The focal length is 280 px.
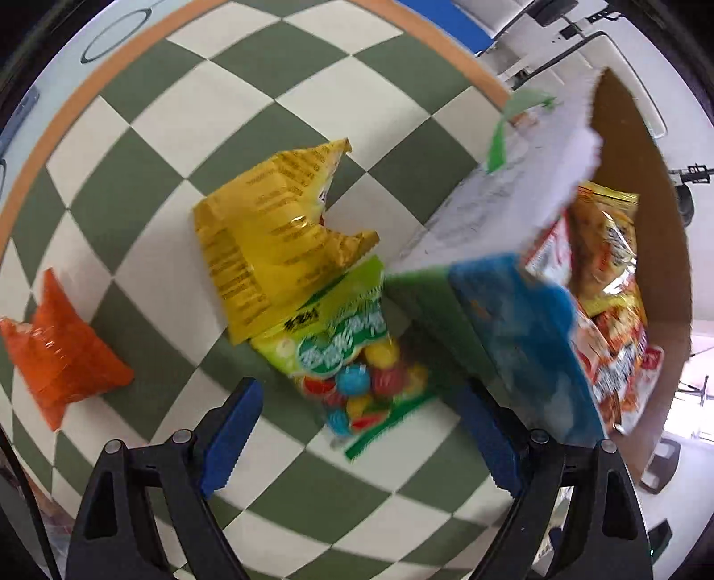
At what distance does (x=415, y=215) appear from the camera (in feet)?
0.50

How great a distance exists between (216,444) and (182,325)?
7.6cm

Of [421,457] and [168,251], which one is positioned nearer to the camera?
[168,251]

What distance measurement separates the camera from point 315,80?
13.5cm

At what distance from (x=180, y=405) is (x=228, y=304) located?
0.227ft

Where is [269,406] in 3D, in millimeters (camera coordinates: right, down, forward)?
(-46, 53, 132)

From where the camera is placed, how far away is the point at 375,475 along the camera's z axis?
147 millimetres

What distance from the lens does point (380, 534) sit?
150mm

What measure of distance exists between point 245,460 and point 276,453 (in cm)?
1.9

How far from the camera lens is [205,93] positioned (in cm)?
11.6

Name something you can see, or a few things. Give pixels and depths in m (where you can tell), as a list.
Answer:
- green candy bag [357, 352]: 0.131 m
- orange pack [62, 352]
- yellow pack [272, 232]
- cardboard box [643, 147]

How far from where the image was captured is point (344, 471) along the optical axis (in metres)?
0.14

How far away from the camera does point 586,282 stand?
0.576 ft

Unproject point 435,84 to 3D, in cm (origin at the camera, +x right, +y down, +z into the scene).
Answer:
(6.2, -17.6, 15.8)

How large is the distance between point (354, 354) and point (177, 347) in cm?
9.3

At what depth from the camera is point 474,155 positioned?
0.544 feet
